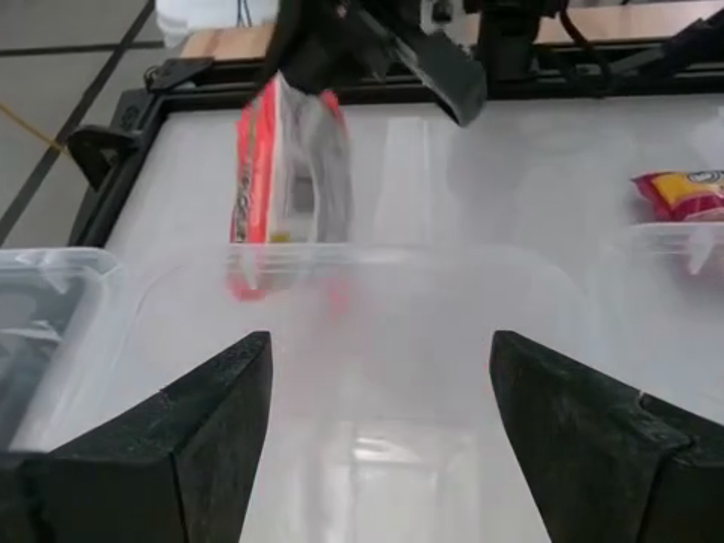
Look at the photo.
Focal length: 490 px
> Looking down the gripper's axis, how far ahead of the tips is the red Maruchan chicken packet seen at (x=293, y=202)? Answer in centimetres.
18.1 centimetres
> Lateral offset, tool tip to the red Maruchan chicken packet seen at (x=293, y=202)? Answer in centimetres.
left: 3.8 centimetres
